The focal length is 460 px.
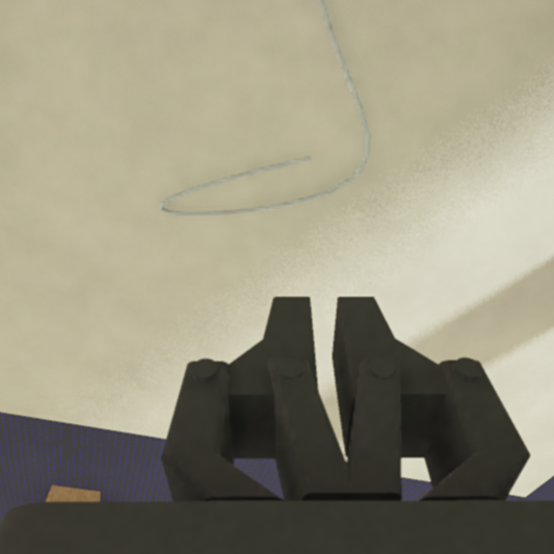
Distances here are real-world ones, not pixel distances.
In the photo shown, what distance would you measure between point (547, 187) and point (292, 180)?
17.1cm

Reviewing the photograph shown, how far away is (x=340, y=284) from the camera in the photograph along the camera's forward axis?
36.1 cm

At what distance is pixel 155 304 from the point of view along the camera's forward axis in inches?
14.79

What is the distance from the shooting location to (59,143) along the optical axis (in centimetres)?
29.1

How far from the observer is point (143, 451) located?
2075 mm

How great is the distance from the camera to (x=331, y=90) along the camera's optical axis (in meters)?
0.27

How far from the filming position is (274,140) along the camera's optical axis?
288mm

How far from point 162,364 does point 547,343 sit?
0.34 metres

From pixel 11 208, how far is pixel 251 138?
6.96 inches

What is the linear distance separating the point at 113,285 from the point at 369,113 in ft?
0.76

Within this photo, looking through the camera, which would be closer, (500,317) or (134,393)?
(500,317)

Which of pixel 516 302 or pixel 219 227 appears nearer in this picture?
pixel 219 227

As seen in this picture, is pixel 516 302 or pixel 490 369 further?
pixel 490 369

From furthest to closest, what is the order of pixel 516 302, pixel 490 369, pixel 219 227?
pixel 490 369
pixel 516 302
pixel 219 227

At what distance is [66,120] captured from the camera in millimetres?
281

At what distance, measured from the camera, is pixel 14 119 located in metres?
0.28

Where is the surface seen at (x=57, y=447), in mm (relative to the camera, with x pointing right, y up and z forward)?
(-990, -769, 2060)

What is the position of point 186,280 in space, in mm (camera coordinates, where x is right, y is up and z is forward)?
(-71, -2, 359)

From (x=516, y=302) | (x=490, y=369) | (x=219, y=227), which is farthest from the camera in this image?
(x=490, y=369)

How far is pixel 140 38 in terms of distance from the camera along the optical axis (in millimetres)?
253

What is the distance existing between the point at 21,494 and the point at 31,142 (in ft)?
8.66

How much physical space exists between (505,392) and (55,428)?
2.00 m

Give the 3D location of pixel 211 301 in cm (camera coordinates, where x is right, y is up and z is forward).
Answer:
(-5.4, -2.0, 37.4)
